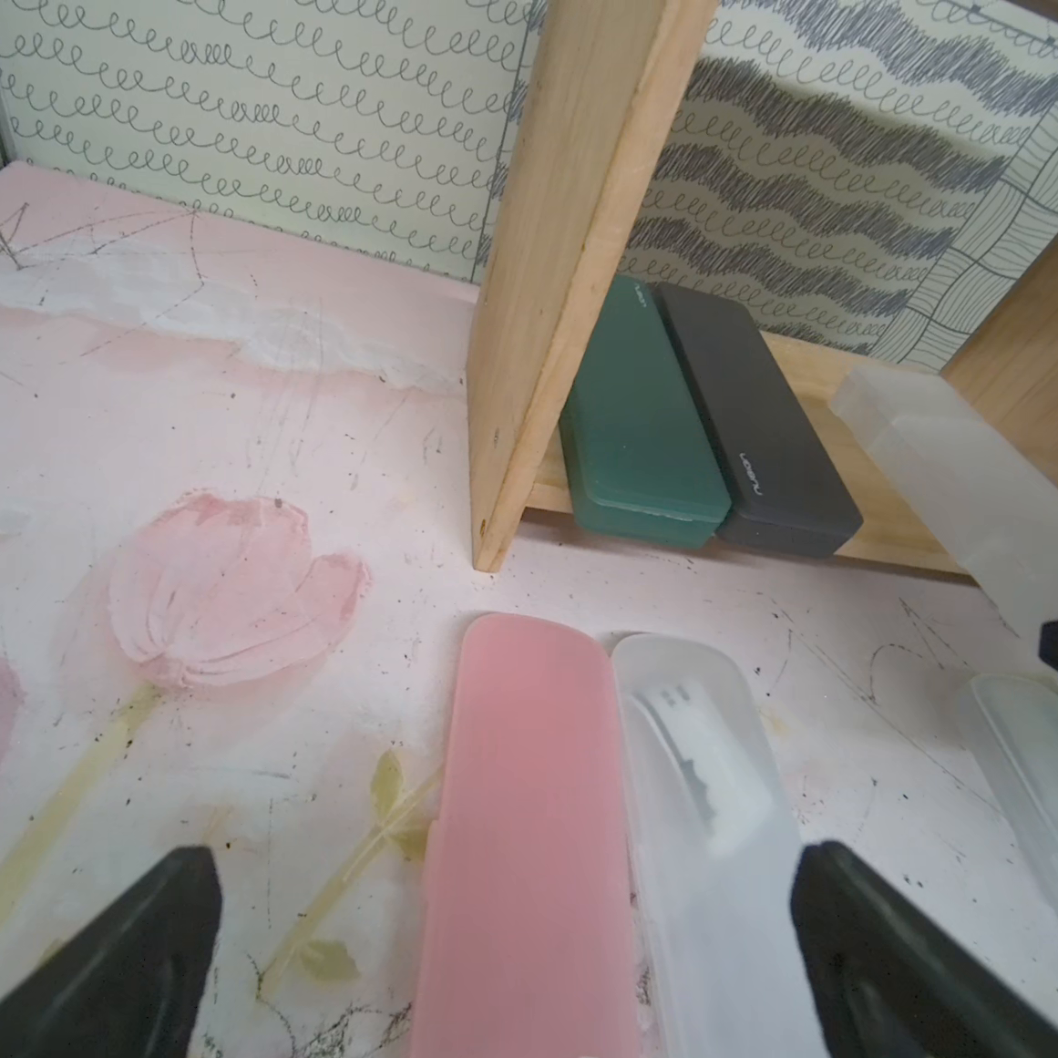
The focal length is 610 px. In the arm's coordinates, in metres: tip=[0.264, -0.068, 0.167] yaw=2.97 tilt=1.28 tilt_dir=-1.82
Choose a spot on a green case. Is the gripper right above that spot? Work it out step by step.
Green case: pixel (641, 468)
Going straight down, the gripper lands at: (392, 1052)
Error right in the picture ≈ 0.077 m
Error up in the picture ≈ 0.185 m
Picture right, in the arm's axes = (cos(yaw), sin(yaw)) = (cos(2.97), sin(2.97)) = (-0.985, 0.171)
Picture up, in the arm's axes = (-sin(yaw), cos(yaw)) = (-0.171, -0.985)
Move = error right × picture right + error up × picture up = 0.077 × (-0.985, 0.171) + 0.185 × (-0.171, -0.985) = (-0.107, -0.169) m
Goal = tip + move = (0.264, -0.068) + (-0.107, -0.169) = (0.157, -0.237) m
Length of the move = √((-0.107)² + (-0.169)²) = 0.200 m
Lined up (within 0.02 m)? 0.200 ≥ 0.02, so no
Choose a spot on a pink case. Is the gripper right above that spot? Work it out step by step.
Pink case: pixel (527, 1019)
Going straight down, the gripper lands at: (392, 1052)
Error right in the picture ≈ 0.040 m
Error up in the picture ≈ 0.007 m
Picture right, in the arm's axes = (cos(yaw), sin(yaw)) = (cos(2.97), sin(2.97)) = (-0.985, 0.171)
Picture up, in the arm's axes = (-sin(yaw), cos(yaw)) = (-0.171, -0.985)
Move = error right × picture right + error up × picture up = 0.040 × (-0.985, 0.171) + 0.007 × (-0.171, -0.985) = (-0.041, 0.000) m
Goal = tip + move = (0.264, -0.068) + (-0.041, 0.000) = (0.223, -0.068) m
Length of the move = √((-0.041)² + 0.000²) = 0.041 m
Lined up (within 0.02 m)? 0.041 ≥ 0.02, so no
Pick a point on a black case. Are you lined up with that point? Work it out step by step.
Black case: pixel (794, 510)
Going straight down, the gripper lands at: (392, 1052)
Error right in the picture ≈ 0.154 m
Error up in the picture ≈ 0.180 m
Picture right, in the arm's axes = (cos(yaw), sin(yaw)) = (cos(2.97), sin(2.97)) = (-0.985, 0.171)
Picture up, in the arm's axes = (-sin(yaw), cos(yaw)) = (-0.171, -0.985)
Move = error right × picture right + error up × picture up = 0.154 × (-0.985, 0.171) + 0.180 × (-0.171, -0.985) = (-0.182, -0.151) m
Goal = tip + move = (0.264, -0.068) + (-0.182, -0.151) = (0.082, -0.219) m
Length of the move = √((-0.182)² + (-0.151)²) = 0.236 m
Lined up (within 0.02 m)? 0.236 ≥ 0.02, so no
